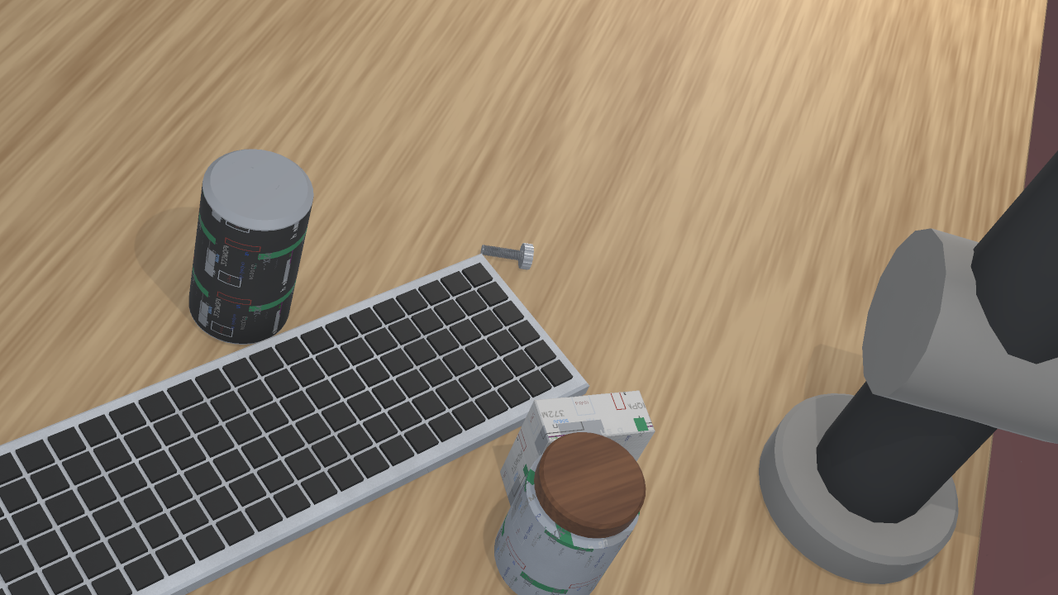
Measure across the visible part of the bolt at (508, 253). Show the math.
Actual size: about 3.8 cm
Edges: (481, 250), (532, 257)
Apparent size = sqrt((532 - 481)^2 + (257 - 250)^2) = 51 px
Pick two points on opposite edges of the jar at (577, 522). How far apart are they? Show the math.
Actual size: about 6.7 cm
Edges: (517, 492), (622, 546)
Apparent size = sqrt((622 - 517)^2 + (546 - 492)^2) = 118 px
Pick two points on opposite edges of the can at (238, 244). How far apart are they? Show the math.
Actual size: about 6.4 cm
Edges: (195, 236), (300, 257)
Apparent size = sqrt((300 - 195)^2 + (257 - 236)^2) = 107 px
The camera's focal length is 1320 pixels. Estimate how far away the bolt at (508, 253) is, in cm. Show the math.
Depth = focal length * actual size / apparent size = 1320 * 3.8 / 51 = 98.4 cm
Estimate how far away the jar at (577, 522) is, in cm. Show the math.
Depth = focal length * actual size / apparent size = 1320 * 6.7 / 118 = 74.9 cm
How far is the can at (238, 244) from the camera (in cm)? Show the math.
Depth = focal length * actual size / apparent size = 1320 * 6.4 / 107 = 79.0 cm
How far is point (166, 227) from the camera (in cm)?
90.7
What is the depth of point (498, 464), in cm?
85.8
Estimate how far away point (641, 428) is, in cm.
80.0
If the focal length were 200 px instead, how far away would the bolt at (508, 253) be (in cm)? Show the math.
Depth = focal length * actual size / apparent size = 200 * 3.8 / 51 = 14.9 cm
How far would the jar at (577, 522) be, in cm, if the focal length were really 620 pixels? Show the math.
Depth = focal length * actual size / apparent size = 620 * 6.7 / 118 = 35.2 cm
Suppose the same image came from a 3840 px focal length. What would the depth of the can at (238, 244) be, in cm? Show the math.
Depth = focal length * actual size / apparent size = 3840 * 6.4 / 107 = 229.7 cm
